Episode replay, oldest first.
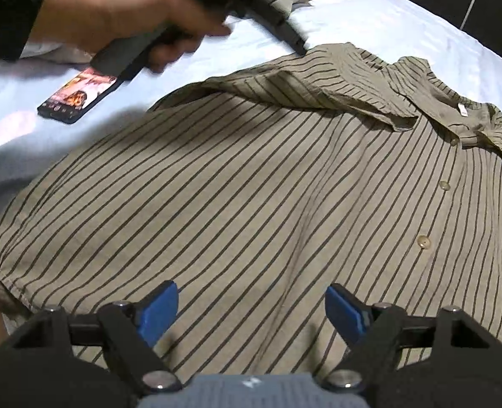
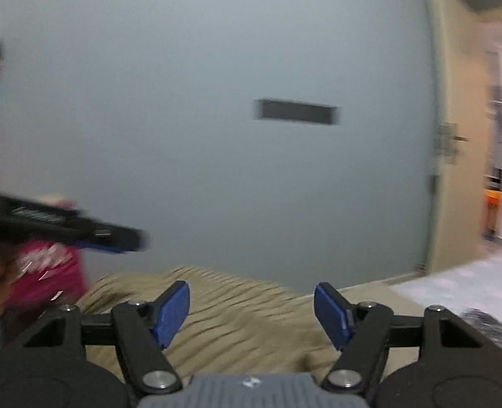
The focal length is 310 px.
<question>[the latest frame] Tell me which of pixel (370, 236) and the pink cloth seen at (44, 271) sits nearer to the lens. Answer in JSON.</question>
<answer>{"answer": "pink cloth seen at (44, 271)"}</answer>
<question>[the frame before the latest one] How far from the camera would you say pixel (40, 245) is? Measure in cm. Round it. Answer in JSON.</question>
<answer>{"answer_cm": 20}</answer>
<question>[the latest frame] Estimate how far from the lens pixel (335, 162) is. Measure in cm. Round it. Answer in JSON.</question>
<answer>{"answer_cm": 152}</answer>
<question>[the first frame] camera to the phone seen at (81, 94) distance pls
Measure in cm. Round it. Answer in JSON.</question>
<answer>{"answer_cm": 36}</answer>
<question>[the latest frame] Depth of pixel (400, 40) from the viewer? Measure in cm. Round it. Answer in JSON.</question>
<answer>{"answer_cm": 153}</answer>
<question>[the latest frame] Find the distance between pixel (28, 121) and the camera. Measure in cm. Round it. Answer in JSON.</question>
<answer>{"answer_cm": 103}</answer>
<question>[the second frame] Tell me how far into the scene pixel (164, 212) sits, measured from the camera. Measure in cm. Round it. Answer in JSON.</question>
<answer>{"answer_cm": 129}</answer>
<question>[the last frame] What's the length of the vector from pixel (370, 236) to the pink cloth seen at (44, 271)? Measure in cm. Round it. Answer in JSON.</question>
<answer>{"answer_cm": 160}</answer>
